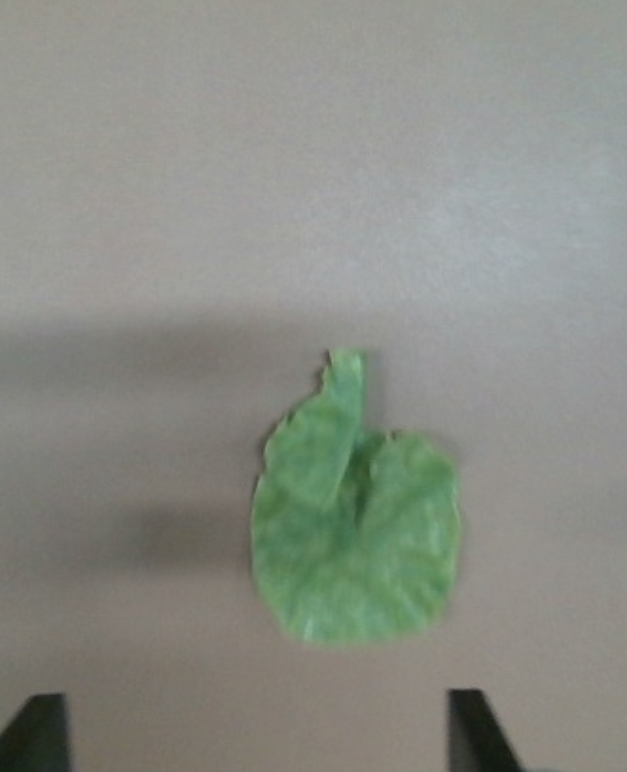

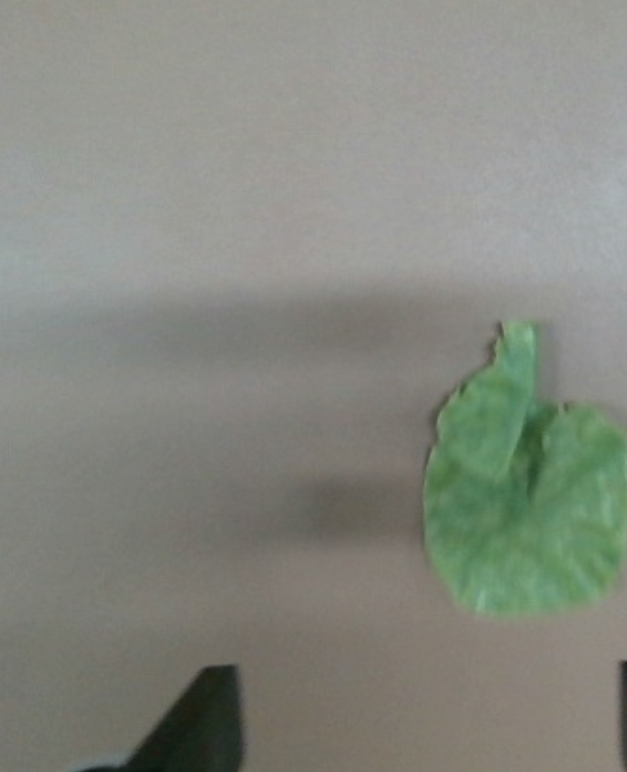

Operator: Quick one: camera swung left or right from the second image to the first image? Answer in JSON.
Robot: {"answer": "right"}
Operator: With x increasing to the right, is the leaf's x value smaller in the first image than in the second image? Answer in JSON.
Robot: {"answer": "yes"}
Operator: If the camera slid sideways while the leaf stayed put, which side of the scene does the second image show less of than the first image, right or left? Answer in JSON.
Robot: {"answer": "right"}
